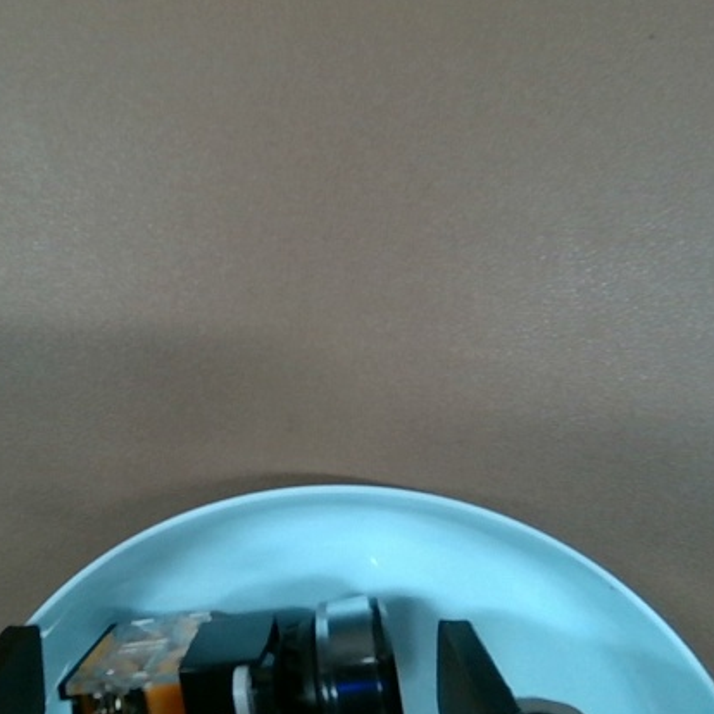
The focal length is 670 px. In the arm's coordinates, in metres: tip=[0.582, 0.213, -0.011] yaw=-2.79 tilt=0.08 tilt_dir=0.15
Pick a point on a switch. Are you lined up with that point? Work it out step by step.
Switch: pixel (230, 704)
Spot straight below the gripper: (244, 636)
Error right in the image ≈ 0.004 m
Error up in the image ≈ 0.005 m (as if seen from straight overhead; perspective puts the point's pixel below the landing spot)
Image right, in the arm's axes = (cos(yaw), sin(yaw)) = (cos(-2.79), sin(-2.79)) = (-0.939, -0.344)
Image up, in the arm's axes = (-sin(yaw), cos(yaw)) = (0.344, -0.939)
Move = error right × image right + error up × image up = 0.004 × (-0.939, -0.344) + 0.005 × (0.344, -0.939) = (-0.002, -0.006) m
New position = tip + move = (0.582, 0.213) + (-0.002, -0.006) = (0.580, 0.207) m
Length of the move = √((-0.002)² + (-0.006)²) = 0.006 m
Lined up (within 0.02 m)? 0.006 < 0.02, so yes
